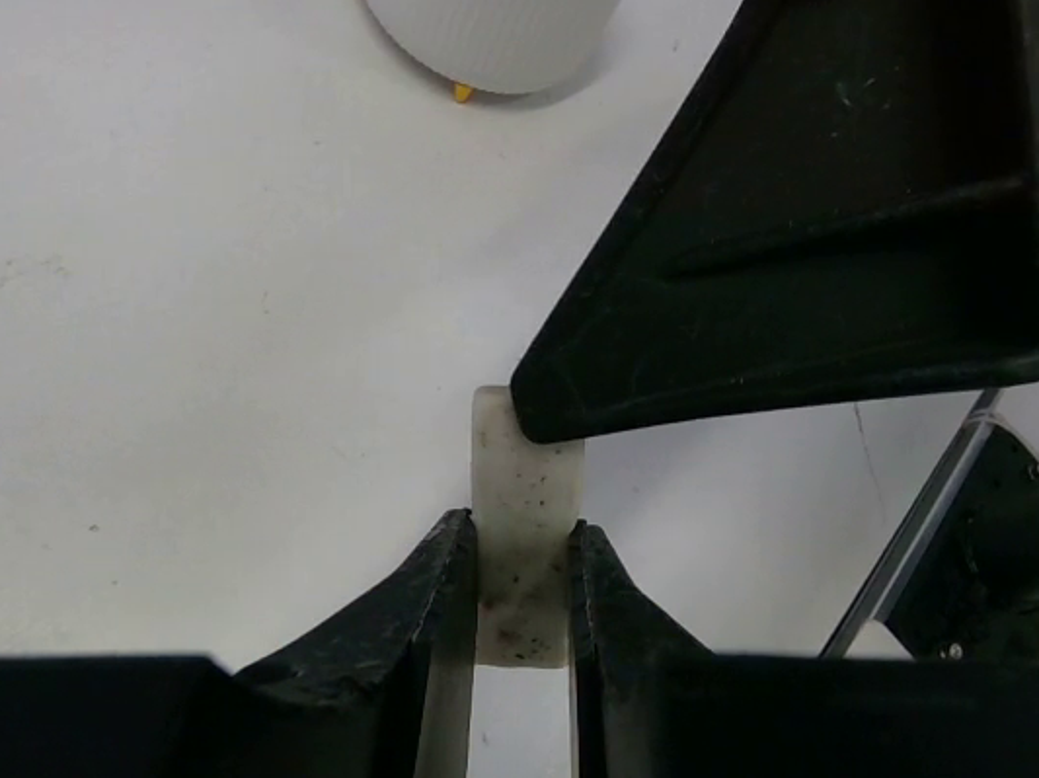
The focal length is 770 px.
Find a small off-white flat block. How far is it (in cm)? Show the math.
Pixel: (519, 466)
Edges: (476, 526), (574, 526)
Span in the image = 574 - 476 = 98 px
True span ~ 1.8 cm
Depth = focal length * true span / span in the image = 770 * 1.8 / 98 = 14.1 cm
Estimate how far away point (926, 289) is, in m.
0.10
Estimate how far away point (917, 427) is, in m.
0.51
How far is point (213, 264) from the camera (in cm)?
34.6
